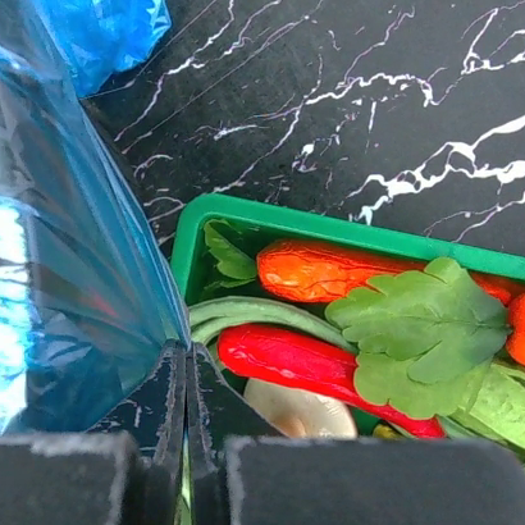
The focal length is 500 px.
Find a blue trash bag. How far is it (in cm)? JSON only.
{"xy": [106, 22], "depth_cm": 30.5}
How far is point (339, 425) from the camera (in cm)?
29.2
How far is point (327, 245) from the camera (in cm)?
28.7
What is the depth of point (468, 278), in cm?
26.6
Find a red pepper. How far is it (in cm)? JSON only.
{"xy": [269, 354], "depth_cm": 28.3}
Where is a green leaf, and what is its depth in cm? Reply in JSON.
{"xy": [432, 319], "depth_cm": 27.5}
